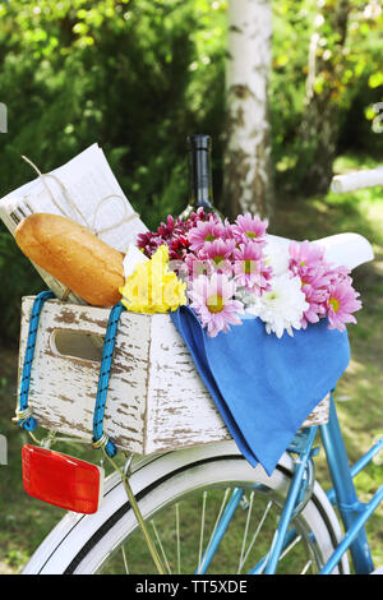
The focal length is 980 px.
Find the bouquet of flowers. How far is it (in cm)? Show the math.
Pixel: (247, 276)
Endpoints: (137, 243), (359, 304)
Size in pixels = √((359 − 137)² + (304 − 243)²) = 230 px
Physical size ≈ 26.5 cm
Depth = focal length × physical size / size in pixels = 980 × 26.5 / 230 = 112.9 cm
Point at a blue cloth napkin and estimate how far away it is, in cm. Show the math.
Pixel: (264, 378)
Endpoints: (172, 321), (322, 398)
Size in pixels = √((322 − 172)² + (398 − 321)²) = 169 px
Physical size ≈ 19.9 cm
Depth = focal length × physical size / size in pixels = 980 × 19.9 / 169 = 115.4 cm
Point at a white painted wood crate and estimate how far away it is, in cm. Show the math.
Pixel: (134, 388)
Endpoints: (22, 342), (323, 421)
Size in pixels = √((323 − 22)² + (421 − 342)²) = 311 px
Physical size ≈ 35.1 cm
Depth = focal length × physical size / size in pixels = 980 × 35.1 / 311 = 110.6 cm
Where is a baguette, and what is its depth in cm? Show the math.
Pixel: (73, 257)
Endpoints: (22, 221), (120, 294)
Size in pixels = √((120 − 22)² + (294 − 221)²) = 122 px
Physical size ≈ 13.4 cm
Depth = focal length × physical size / size in pixels = 980 × 13.4 / 122 = 107.6 cm
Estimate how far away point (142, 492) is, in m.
1.247
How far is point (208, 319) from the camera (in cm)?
106.7
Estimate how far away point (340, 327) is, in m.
1.173
